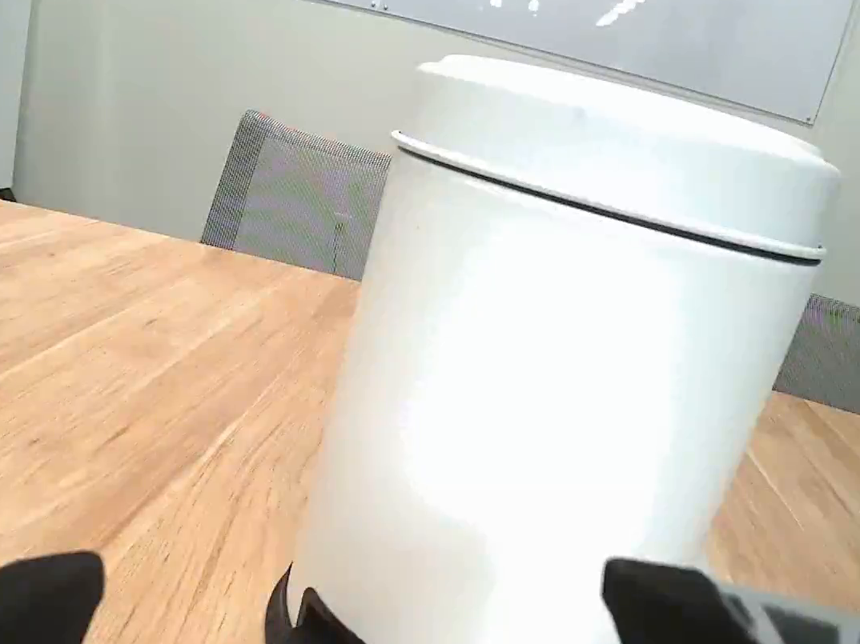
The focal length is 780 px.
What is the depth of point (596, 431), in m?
0.248
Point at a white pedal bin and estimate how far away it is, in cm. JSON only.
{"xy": [548, 426], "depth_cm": 25.0}
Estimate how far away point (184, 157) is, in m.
2.887
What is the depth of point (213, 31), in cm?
273.4
